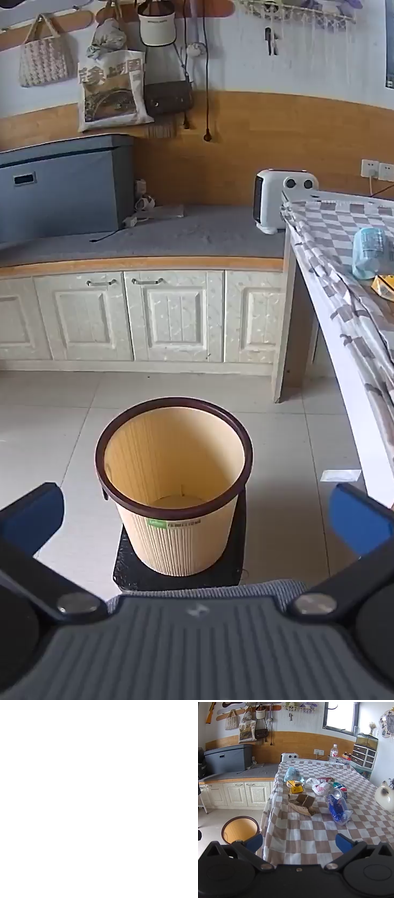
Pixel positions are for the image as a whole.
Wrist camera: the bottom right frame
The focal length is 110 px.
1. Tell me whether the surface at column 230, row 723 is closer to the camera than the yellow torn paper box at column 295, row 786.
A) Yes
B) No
B) No
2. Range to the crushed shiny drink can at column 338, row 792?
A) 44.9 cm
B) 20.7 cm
A) 44.9 cm
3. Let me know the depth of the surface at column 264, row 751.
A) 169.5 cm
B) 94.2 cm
A) 169.5 cm
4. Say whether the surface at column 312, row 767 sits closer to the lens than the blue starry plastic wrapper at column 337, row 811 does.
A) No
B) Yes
A) No
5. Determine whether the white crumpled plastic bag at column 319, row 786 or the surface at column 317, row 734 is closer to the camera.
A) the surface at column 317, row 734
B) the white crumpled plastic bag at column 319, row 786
B) the white crumpled plastic bag at column 319, row 786
